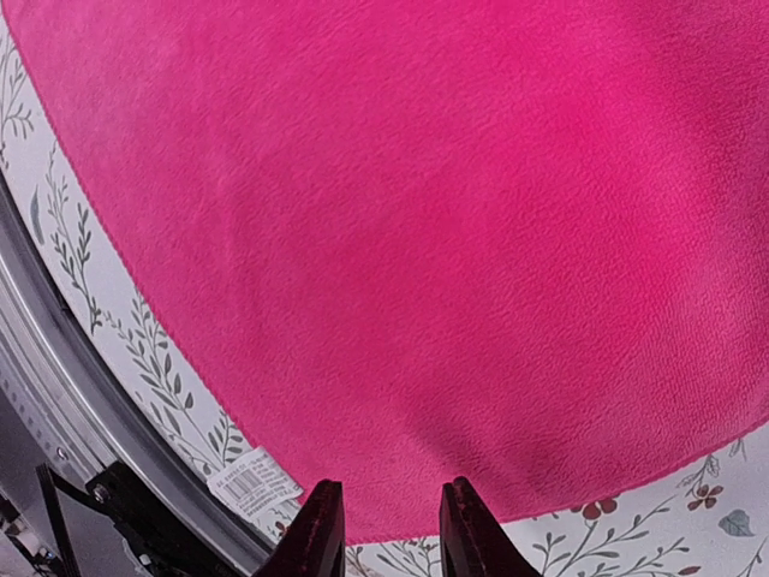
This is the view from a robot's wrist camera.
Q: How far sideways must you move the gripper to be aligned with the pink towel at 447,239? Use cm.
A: Right 1.4 cm
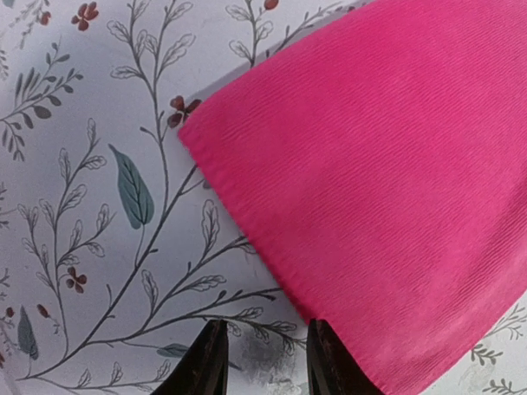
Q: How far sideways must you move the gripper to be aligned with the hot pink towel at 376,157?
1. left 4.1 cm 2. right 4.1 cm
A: 2.
